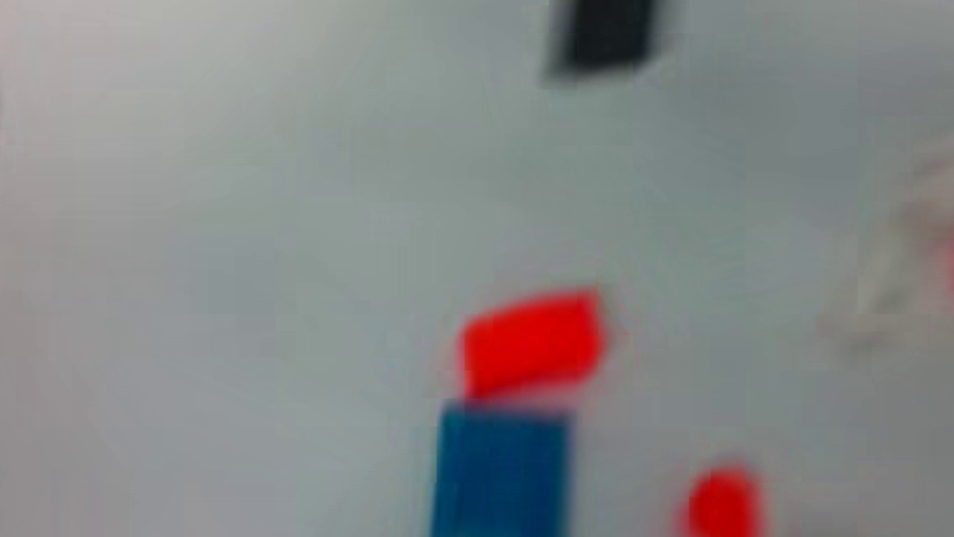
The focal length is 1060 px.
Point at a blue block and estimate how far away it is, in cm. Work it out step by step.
Position in the image: (504, 460)
Opposite edges: (436, 474), (566, 481)
Size in the image = √((566 − 436)² + (481 − 474)²) = 130 px
Real size ≈ 3.2 cm
Depth = focal length × real size ÷ size in the image = 1060 × 3.2 ÷ 130 = 26.1 cm
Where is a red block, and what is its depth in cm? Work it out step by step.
Position in the image: (542, 339)
Opposite edges: (463, 356), (601, 330)
Size in the image = √((601 − 463)² + (356 − 330)²) = 140 px
Real size ≈ 3.8 cm
Depth = focal length × real size ÷ size in the image = 1060 × 3.8 ÷ 140 = 28.8 cm
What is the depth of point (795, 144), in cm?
30.7
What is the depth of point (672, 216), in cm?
29.5
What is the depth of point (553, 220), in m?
0.291
